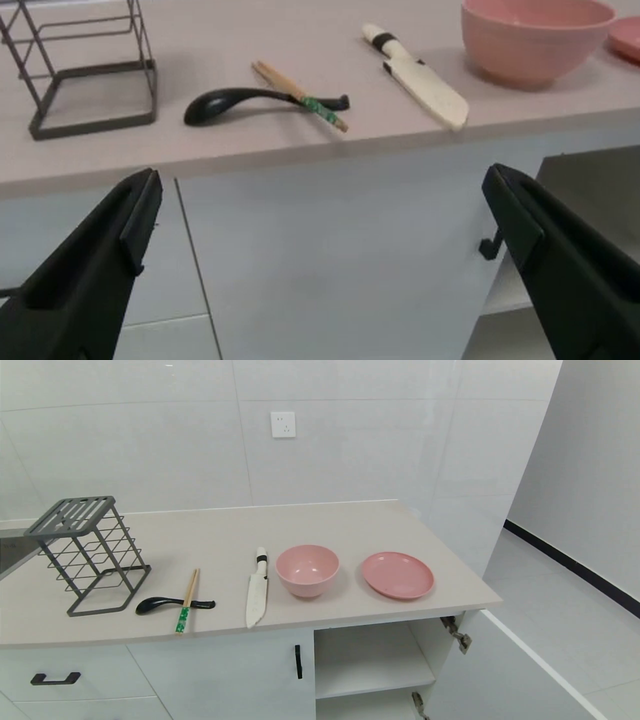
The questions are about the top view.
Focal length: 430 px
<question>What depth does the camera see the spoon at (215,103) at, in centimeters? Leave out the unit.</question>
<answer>40.6</answer>
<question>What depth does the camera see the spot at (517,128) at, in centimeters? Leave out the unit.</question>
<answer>41.8</answer>
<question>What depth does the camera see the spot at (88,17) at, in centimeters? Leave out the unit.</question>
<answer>74.1</answer>
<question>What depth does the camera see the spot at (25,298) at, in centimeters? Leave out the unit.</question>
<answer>7.5</answer>
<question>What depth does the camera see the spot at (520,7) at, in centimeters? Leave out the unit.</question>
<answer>53.5</answer>
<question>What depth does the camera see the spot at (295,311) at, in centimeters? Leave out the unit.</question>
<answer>53.3</answer>
